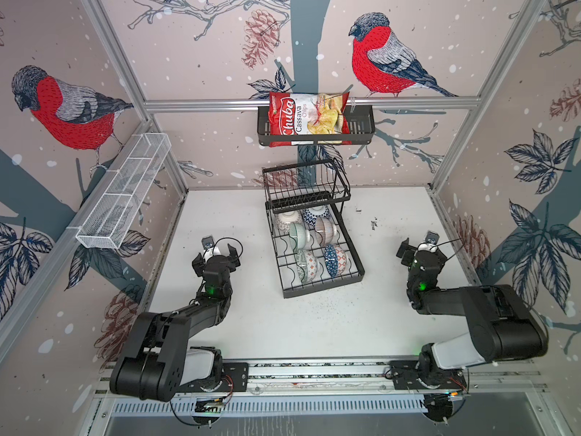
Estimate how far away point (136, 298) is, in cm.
91.9
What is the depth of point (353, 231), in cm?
108.4
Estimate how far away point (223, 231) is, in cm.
108.2
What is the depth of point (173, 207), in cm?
121.5
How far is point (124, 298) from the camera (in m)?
0.862
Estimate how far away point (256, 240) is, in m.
1.054
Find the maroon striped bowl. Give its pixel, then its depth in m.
(325, 231), 0.951 m
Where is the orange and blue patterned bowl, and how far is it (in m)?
(311, 214), 1.047 m
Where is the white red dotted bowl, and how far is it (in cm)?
(284, 220), 103.5 cm
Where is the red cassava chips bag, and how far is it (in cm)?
(291, 113), 88.8 cm
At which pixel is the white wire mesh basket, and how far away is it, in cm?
(103, 225), 70.9 cm
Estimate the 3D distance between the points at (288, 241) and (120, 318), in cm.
60.2
